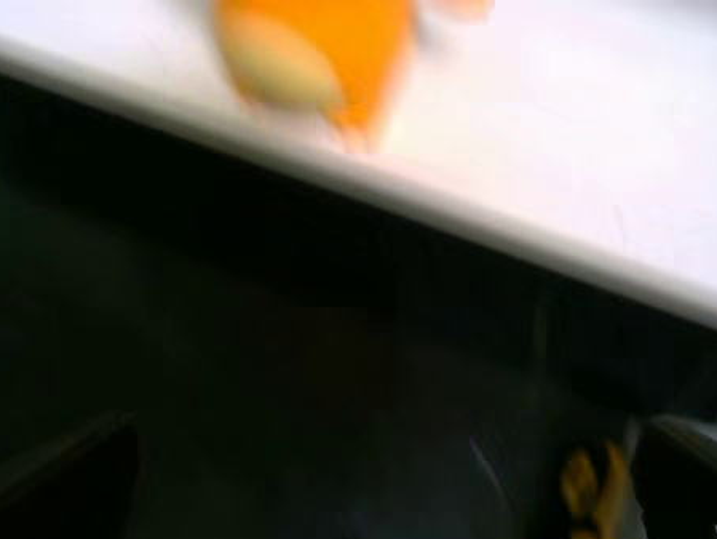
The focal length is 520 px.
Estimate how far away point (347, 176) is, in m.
0.204
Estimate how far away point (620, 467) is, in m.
0.253
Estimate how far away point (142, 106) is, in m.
0.208
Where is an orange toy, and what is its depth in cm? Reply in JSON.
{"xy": [312, 50], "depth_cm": 16.6}
